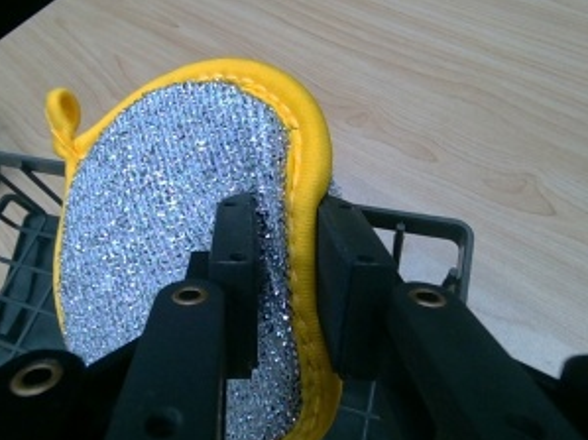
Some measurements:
Q1. the spot at (12, 91) further from lens than the spot at (305, 120)
Write 1 for yes and 0 for no.
A1. 1

Q2. Judge whether the spot at (411, 224) lies more than 70 millimetres away from the camera. Write 1 for yes and 0 for no.
A2. 1

Q3. how far away is the spot at (193, 228) from the camera in this shot
No need to be exact. Say it as you would aloud.
A3. one hundred twelve millimetres

Q4. How far from the spot at (197, 162) is the spot at (319, 387)? No need to be exact. Say it as you would aloud.
A4. sixty-five millimetres

Q5. Guess how far the spot at (197, 162) is from the lens. No need to be exact. Say it as you would aloud.
A5. one hundred sixteen millimetres

Q6. how far away is the spot at (305, 120) from the spot at (193, 228)
No need to be exact. Say it as you would aloud.
A6. forty-one millimetres

Q7. Checking: how far is the spot at (319, 387) from my camera right now? No need to be exact. Say it as you would aloud.
A7. ninety-seven millimetres

